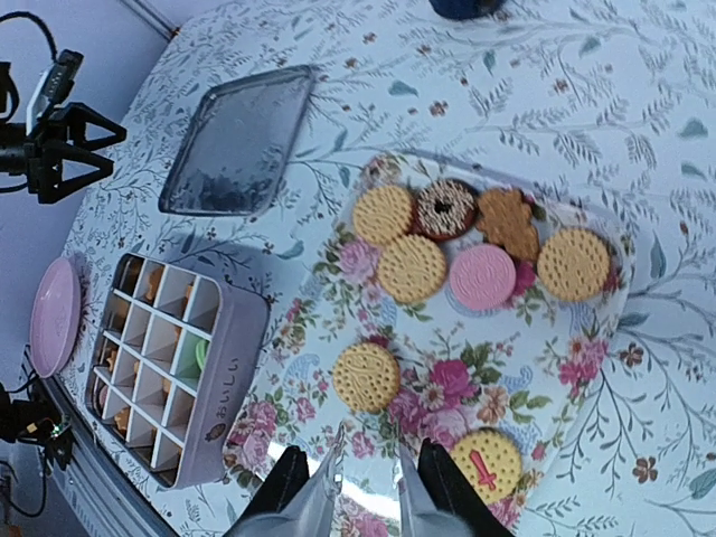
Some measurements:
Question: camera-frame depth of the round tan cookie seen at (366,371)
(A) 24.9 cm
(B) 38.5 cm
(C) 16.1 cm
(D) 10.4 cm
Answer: A

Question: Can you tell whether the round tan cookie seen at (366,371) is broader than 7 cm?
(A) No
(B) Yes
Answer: A

